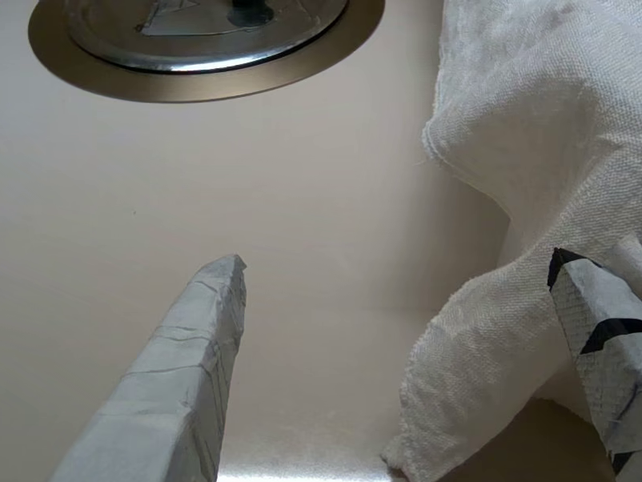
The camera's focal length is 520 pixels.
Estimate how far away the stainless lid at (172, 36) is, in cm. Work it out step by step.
Physical span ~ 18.1 cm
Opposite edges: (70, 36), (317, 36)
Span in the image = 317 - 70 = 247 px
Depth = focal length * physical span / span in the image = 520 * 18.1 / 247 = 38.1 cm
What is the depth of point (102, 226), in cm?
28.1
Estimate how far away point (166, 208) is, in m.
0.288
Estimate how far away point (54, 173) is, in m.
0.304
